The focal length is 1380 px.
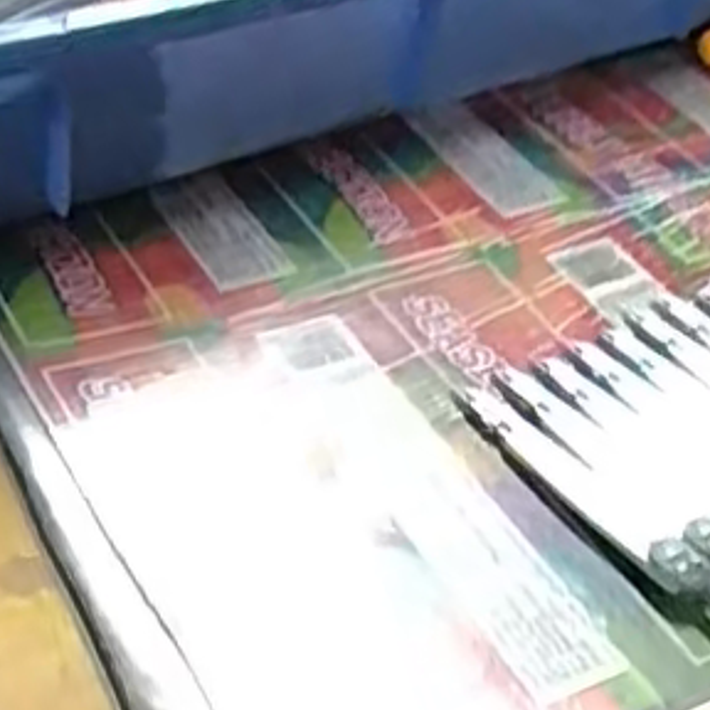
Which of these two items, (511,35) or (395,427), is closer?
(395,427)

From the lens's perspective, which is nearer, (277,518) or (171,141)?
(277,518)

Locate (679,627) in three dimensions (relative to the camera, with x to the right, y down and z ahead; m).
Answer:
(0.085, 0.071, 0.364)

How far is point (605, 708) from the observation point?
344mm

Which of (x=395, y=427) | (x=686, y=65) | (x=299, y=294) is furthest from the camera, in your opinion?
(x=686, y=65)

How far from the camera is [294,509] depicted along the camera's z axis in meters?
0.377

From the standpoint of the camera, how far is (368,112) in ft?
1.697

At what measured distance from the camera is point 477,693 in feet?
1.116

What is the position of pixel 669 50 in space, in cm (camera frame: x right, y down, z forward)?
(13.1, -12.7, 59.1)

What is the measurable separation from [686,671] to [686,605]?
0.064ft

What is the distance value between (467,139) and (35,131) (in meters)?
0.175

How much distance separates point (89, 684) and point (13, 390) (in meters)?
0.104

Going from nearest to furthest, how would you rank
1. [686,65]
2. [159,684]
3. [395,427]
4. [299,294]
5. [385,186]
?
[159,684] → [395,427] → [299,294] → [385,186] → [686,65]

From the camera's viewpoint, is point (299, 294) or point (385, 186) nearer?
point (299, 294)

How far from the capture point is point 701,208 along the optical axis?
1.683ft

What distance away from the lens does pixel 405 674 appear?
340 millimetres

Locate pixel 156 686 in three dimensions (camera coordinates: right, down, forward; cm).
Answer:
(-4.7, 7.9, 32.5)

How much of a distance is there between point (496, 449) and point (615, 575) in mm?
54

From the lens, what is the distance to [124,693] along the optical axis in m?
0.325

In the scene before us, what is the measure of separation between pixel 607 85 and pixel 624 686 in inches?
11.55

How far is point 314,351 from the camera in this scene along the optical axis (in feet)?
1.420

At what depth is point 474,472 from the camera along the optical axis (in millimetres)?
398

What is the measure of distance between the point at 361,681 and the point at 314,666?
12 mm
